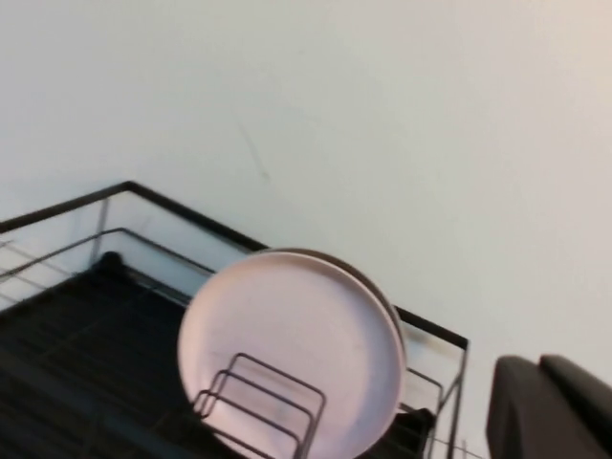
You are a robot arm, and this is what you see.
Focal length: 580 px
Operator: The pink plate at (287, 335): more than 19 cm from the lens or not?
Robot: Yes
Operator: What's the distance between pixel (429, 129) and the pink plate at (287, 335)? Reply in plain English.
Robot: About 22.7 cm.
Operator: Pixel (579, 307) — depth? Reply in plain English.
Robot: Close to 53.4 cm.
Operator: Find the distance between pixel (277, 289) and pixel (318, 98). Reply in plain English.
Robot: ~19.8 cm
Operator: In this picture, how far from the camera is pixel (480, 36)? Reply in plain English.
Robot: About 49.2 cm from the camera.
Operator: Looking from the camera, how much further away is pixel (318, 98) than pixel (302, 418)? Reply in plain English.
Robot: Pixel (318, 98) sits 7.2 cm further back.
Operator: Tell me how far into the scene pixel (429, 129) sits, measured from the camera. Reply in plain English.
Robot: Somewhere near 52.6 cm.
